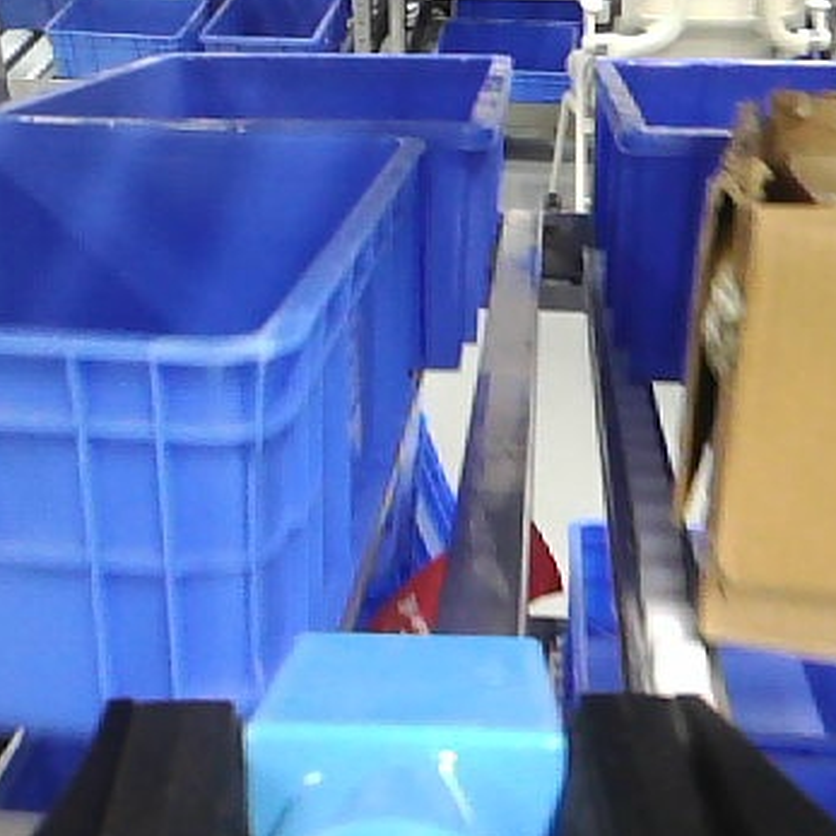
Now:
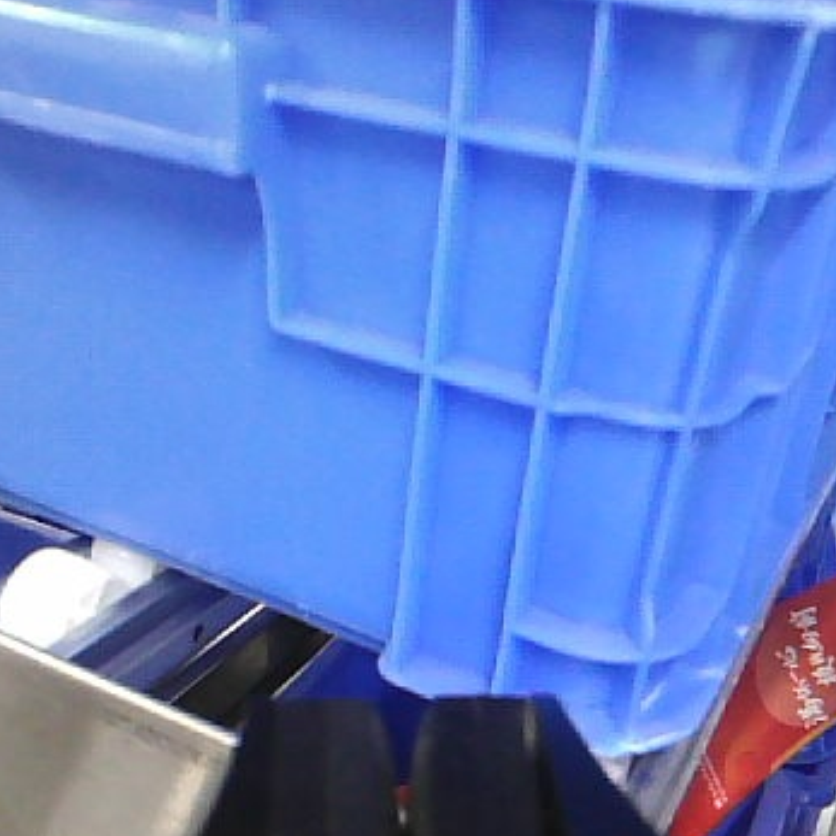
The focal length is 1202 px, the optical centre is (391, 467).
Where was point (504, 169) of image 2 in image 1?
[115, 451]
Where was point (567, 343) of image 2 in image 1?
[174, 535]
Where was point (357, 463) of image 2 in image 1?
[56, 628]
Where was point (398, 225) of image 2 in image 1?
[55, 484]
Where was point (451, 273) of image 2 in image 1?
[95, 508]
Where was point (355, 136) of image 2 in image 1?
[16, 439]
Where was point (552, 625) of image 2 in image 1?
[204, 698]
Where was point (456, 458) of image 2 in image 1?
[121, 612]
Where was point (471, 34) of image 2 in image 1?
[79, 383]
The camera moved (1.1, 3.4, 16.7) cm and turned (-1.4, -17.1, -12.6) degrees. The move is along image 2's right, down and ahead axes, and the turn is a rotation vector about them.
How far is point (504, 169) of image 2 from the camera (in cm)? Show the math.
In image 1: (115, 451)
Lens distortion: small
With the camera's turn undone = (115, 451) rotated by (1.4, 17.1, 12.6) degrees = (489, 403)
Shift in y = 403 - 169 = 234 px
Pixels from centre = 403 - 467 = -64 px
Depth = (focal length * move down - pixels from centre * move ahead) / shift = (1202 * 3.4 - (-64) * 16.7) / 234 = (4086.8 - (-1068.8)) / 234 = 5155.6 / 234 = 22.0 cm
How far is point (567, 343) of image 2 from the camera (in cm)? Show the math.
In image 1: (174, 535)
Lens distortion: small
With the camera's turn undone = (174, 535) rotated by (1.4, 17.1, 12.6) degrees = (527, 496)
Shift in y = 496 - 343 = 153 px
Pixels from centre = 496 - 467 = 29 px
Depth = (focal length * move down - pixels from centre * move ahead) / shift = (1202 * 3.4 - 29 * 16.7) / 153 = (4086.8 - 484.3) / 153 = 3602.5 / 153 = 23.5 cm
